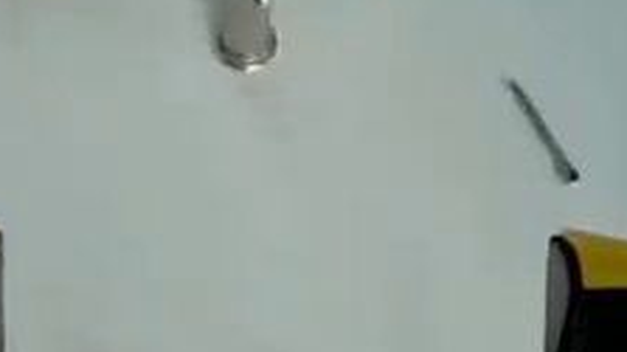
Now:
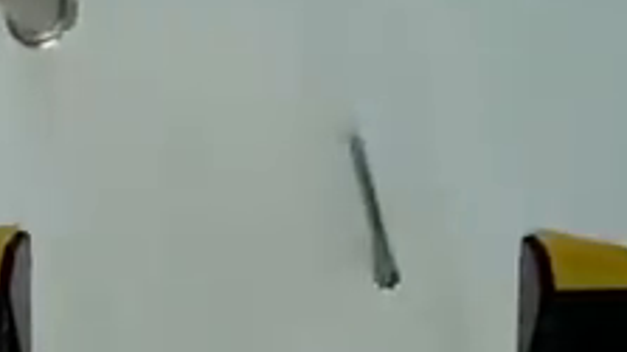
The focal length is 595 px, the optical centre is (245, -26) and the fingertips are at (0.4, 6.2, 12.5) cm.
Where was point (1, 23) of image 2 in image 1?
[217, 61]
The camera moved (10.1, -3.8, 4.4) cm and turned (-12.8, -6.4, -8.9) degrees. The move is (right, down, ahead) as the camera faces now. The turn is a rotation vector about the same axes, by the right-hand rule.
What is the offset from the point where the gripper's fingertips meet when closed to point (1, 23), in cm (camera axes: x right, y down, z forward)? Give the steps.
Same point in image 1: (217, 61)
Lens distortion: noticeable, but triangulation still works here
Corrected for the turn = (217, 61) rotated by (12.8, 6.4, 8.9) degrees = (281, -72)
Shift in x = 281 − 1 = 280 px
Pixels from centre = 281 − 245 = 36 px
Depth = (focal length × move right − pixels from centre × move ahead) ÷ shift = (595 × 10.1 − 36 × 4.4) ÷ 280 = (6009.5 − 158.4) ÷ 280 = 5851.1 ÷ 280 = 20.9 cm
Right of the camera ≈ -9.1 cm
Down from the camera ≈ 1.8 cm
From the fingertips = (right, down, depth) − fingertips = (-9.1, 1.8, 20.9) − (0.4, 6.2, 12.5) = (-9.5, -4.4, 8.4) cm
Would closing now pinch that exact spot? no
